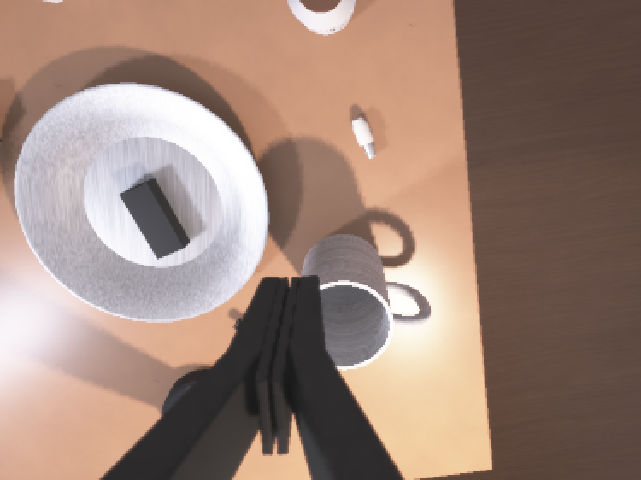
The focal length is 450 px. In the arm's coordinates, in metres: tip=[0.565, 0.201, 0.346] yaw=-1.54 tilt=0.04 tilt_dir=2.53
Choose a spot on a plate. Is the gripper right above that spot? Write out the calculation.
Plate: pixel (98, 222)
Where the gripper would land: (326, 131)
Offset right in the image ≈ -0.210 m
Offset up in the image ≈ -0.077 m
Image right, in the arm's axes = (cos(yaw), sin(yaw)) = (cos(-1.54), sin(-1.54)) = (0.031, -1.000)
Image up, in the arm's axes = (-sin(yaw), cos(yaw)) = (1.000, 0.031)
Move = offset right × image right + offset up × image up = -0.210 × (0.031, -1.000) + (-0.077) × (1.000, 0.031) = (-0.084, 0.208) m
New position = tip + move = (0.565, 0.201) + (-0.084, 0.208) = (0.481, 0.409) m
Distance to move = √((-0.084)² + 0.208²) = 0.224 m
Lined up (within 0.02 m)? 0.224 ≥ 0.02, so no
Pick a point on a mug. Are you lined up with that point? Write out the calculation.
Mug: pixel (356, 308)
Where the gripper would land: (326, 131)
Offset right in the image ≈ 0.022 m
Offset up in the image ≈ -0.166 m
Image right, in the arm's axes = (cos(yaw), sin(yaw)) = (cos(-1.54), sin(-1.54)) = (0.031, -1.000)
Image up, in the arm's axes = (-sin(yaw), cos(yaw)) = (1.000, 0.031)
Move = offset right × image right + offset up × image up = 0.022 × (0.031, -1.000) + (-0.166) × (1.000, 0.031) = (-0.165, -0.027) m
New position = tip + move = (0.565, 0.201) + (-0.165, -0.027) = (0.400, 0.174) m
Distance to move = √((-0.165)² + (-0.027)²) = 0.167 m
Lined up (within 0.02 m)? 0.167 ≥ 0.02, so no
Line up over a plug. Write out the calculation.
Plug: pixel (364, 137)
Where the gripper would land: (326, 131)
Offset right in the image ≈ 0.032 m
Offset up in the image ≈ -0.004 m
Image right, in the arm's axes = (cos(yaw), sin(yaw)) = (cos(-1.54), sin(-1.54)) = (0.031, -1.000)
Image up, in the arm's axes = (-sin(yaw), cos(yaw)) = (1.000, 0.031)
Move = offset right × image right + offset up × image up = 0.032 × (0.031, -1.000) + (-0.004) × (1.000, 0.031) = (-0.003, -0.032) m
New position = tip + move = (0.565, 0.201) + (-0.003, -0.032) = (0.562, 0.169) m
Distance to move = √((-0.003)² + (-0.032)²) = 0.032 m
Already lined up (within 0.02 m)? 0.032 ≥ 0.02, so no
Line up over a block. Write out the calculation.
Block: pixel (154, 217)
Where the gripper would land: (326, 131)
Offset right in the image ≈ -0.151 m
Offset up in the image ≈ -0.067 m
Image right, in the arm's axes = (cos(yaw), sin(yaw)) = (cos(-1.54), sin(-1.54)) = (0.031, -1.000)
Image up, in the arm's axes = (-sin(yaw), cos(yaw)) = (1.000, 0.031)
Move = offset right × image right + offset up × image up = -0.151 × (0.031, -1.000) + (-0.067) × (1.000, 0.031) = (-0.072, 0.149) m
New position = tip + move = (0.565, 0.201) + (-0.072, 0.149) = (0.493, 0.350) m
Distance to move = √((-0.072)² + 0.149²) = 0.165 m
Already lined up (within 0.02 m)? 0.165 ≥ 0.02, so no
